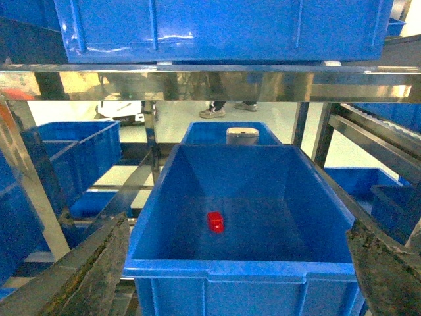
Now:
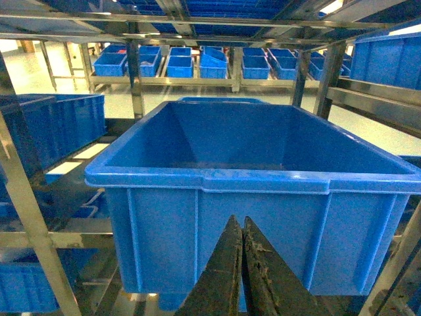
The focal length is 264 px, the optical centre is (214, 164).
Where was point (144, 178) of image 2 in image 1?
[164, 272]
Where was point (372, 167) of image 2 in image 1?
hidden
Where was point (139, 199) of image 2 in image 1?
[160, 286]
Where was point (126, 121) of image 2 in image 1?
[140, 144]
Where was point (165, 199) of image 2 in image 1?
[179, 284]
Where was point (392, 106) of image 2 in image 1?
[384, 149]
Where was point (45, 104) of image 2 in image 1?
[69, 151]
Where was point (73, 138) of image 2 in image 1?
[93, 170]
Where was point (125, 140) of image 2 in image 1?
[146, 218]
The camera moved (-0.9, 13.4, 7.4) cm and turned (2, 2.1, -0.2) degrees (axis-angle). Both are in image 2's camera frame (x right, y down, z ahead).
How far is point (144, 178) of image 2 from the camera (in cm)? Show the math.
In image 1: (164, 272)
Lens distortion: small
Without the rotation = (164, 272) rotated by (-2, -2.1, 0.2) degrees = (153, 284)
Shift in y = 284 - 178 = 106 px
Pixels from centre = 284 - 164 = 120 px
Depth = (focal length · move down - pixels from centre · move ahead) / shift = (264 · 13.4 - 120 · 7.4) / 106 = (3537.6 - 888) / 106 = 2649.6 / 106 = 25.0 cm
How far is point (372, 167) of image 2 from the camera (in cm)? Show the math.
In image 1: hidden, so can't triangulate
Estimated depth ≈ 34.0 cm
